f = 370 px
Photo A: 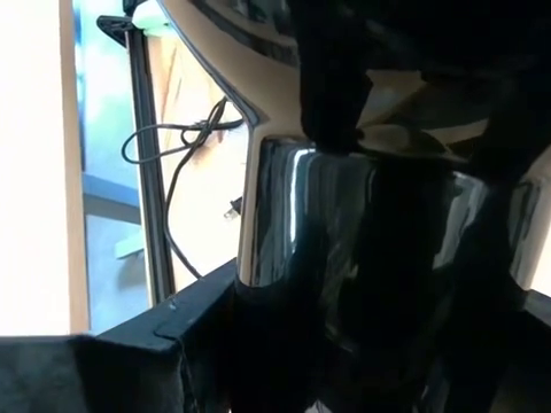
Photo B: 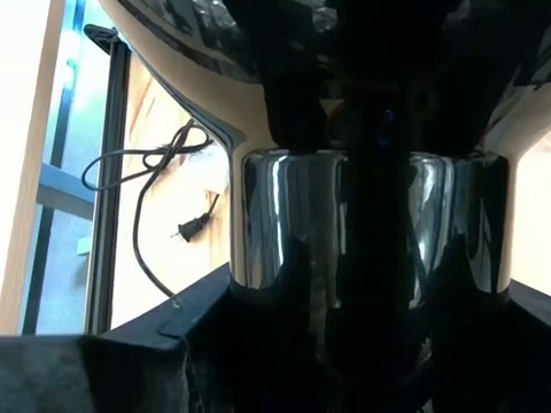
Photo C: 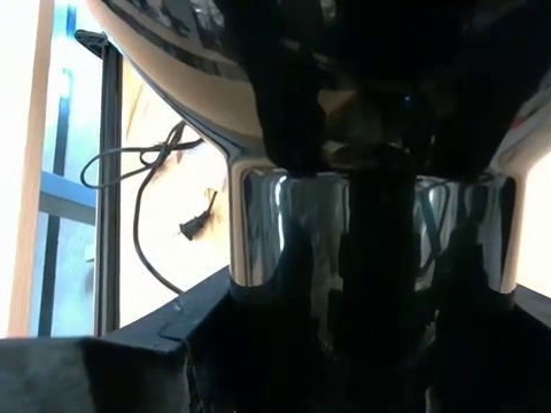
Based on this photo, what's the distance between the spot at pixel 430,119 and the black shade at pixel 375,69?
Looks like 0.5 inches.
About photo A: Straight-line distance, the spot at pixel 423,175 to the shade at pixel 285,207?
Estimated: 1.1 inches.
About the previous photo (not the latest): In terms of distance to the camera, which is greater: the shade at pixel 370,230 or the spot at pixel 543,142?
The spot at pixel 543,142, I'd say.
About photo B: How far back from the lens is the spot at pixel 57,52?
That's 25.4 inches.
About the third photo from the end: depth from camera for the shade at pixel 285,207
It's about 2.9 inches away.
